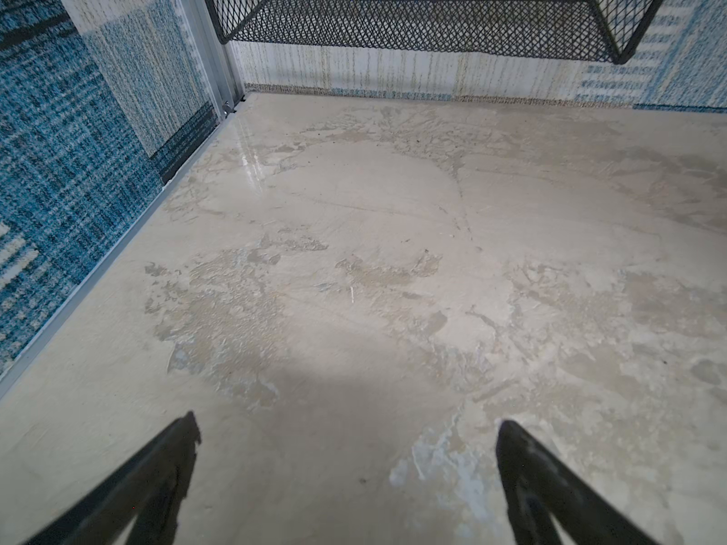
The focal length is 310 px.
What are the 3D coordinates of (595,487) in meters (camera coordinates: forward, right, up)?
(0.144, 0.102, -0.089)

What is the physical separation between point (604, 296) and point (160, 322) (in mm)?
284

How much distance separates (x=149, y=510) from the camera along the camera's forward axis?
0.231 ft

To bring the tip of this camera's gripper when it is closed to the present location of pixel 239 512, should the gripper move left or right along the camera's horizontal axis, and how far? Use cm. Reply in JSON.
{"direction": "left", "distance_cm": 5.0}

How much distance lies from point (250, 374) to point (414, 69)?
36.7cm

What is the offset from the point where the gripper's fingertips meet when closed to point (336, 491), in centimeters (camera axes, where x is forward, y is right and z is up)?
(4.7, -0.6, -4.6)

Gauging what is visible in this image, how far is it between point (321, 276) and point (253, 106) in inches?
10.25

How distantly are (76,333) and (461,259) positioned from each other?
26.0 cm

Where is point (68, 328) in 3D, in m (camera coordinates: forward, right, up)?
(0.189, -0.193, -0.034)

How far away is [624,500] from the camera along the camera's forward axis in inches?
5.60

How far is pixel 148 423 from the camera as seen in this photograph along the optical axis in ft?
0.517

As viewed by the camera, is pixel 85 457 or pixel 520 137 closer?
pixel 85 457

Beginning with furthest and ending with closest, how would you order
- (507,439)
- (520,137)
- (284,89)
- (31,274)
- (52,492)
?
(284,89)
(520,137)
(31,274)
(52,492)
(507,439)

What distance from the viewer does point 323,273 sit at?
0.703 feet

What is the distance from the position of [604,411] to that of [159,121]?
1.474 ft

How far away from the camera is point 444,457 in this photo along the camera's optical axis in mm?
150

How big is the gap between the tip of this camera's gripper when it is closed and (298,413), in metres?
0.074

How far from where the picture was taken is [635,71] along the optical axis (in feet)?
1.122

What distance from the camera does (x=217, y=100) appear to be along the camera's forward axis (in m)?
0.402

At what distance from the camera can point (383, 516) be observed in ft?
0.450

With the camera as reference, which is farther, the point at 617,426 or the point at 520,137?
the point at 520,137

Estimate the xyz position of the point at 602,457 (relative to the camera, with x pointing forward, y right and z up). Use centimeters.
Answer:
(15.1, 11.0, -8.0)

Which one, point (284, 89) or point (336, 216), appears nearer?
point (336, 216)

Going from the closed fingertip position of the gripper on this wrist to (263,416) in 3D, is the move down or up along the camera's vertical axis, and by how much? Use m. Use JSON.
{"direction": "down", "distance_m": 0.023}

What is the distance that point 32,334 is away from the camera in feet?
0.780

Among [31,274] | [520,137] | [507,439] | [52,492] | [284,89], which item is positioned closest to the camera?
[507,439]

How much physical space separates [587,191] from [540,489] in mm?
251
